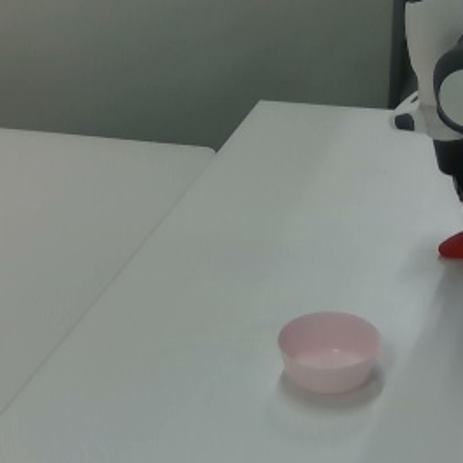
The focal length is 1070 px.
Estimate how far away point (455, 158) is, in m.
1.312
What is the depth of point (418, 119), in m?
1.311
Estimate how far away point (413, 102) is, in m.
1.323
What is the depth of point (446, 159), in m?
1.323
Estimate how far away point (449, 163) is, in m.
1.322
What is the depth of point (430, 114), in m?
1.285
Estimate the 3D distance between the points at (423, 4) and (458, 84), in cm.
13.0
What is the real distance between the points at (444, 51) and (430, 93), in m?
0.059
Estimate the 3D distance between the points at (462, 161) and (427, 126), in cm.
6.1
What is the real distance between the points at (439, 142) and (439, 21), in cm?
16.5
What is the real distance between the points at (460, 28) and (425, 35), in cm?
3.9
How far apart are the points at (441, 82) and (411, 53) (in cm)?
12.0
